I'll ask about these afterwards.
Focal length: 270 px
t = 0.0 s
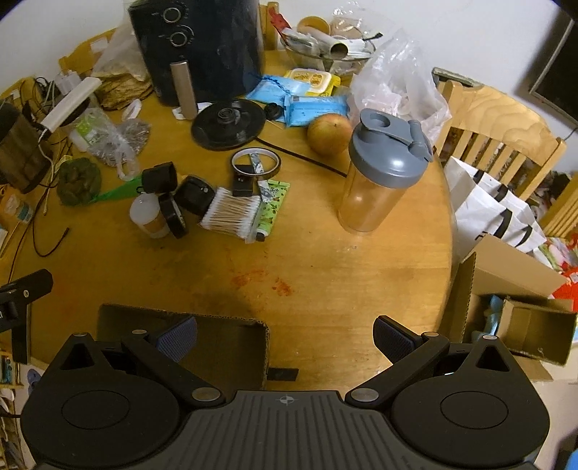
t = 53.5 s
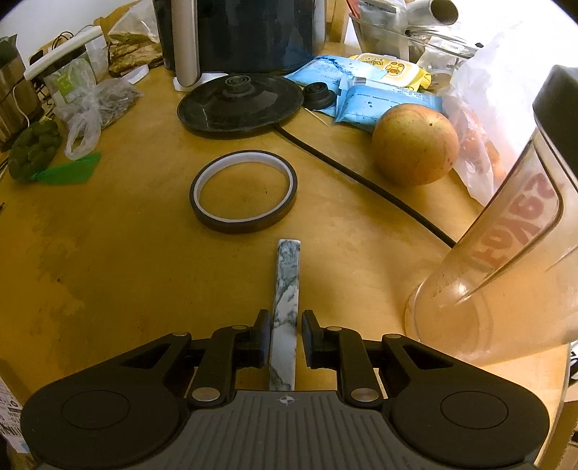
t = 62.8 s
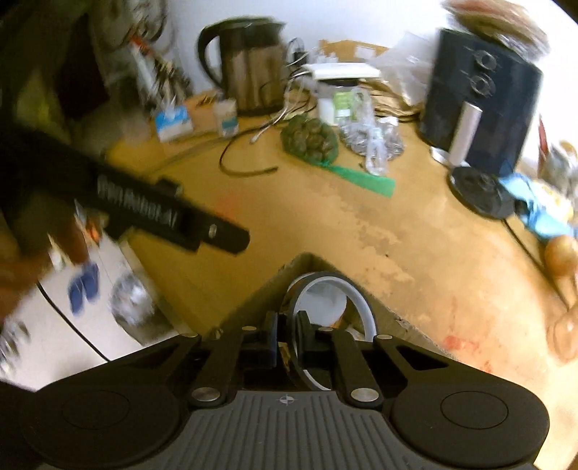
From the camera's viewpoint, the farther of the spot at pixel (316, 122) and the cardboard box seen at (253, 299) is the spot at pixel (316, 122).
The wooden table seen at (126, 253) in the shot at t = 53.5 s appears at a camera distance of 20cm.
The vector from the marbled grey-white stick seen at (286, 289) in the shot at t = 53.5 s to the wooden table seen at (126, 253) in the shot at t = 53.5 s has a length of 14cm.
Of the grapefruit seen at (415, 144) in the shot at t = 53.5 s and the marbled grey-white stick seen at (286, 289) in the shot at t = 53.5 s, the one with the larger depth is the grapefruit.
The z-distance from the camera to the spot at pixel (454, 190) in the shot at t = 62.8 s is 42cm.
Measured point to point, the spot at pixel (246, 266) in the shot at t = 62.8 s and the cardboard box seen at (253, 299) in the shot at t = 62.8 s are 11cm apart.
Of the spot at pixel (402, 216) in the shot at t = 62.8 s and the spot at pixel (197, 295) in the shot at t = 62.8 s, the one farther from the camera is the spot at pixel (402, 216) in the shot at t = 62.8 s.
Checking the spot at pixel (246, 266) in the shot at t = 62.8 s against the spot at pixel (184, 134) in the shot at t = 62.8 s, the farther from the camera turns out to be the spot at pixel (184, 134) in the shot at t = 62.8 s.
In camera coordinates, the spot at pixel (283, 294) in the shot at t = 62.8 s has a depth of 25cm.
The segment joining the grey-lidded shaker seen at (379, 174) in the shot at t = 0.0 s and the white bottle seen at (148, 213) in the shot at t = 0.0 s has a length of 30cm.
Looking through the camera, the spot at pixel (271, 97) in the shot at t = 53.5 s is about 27cm away.
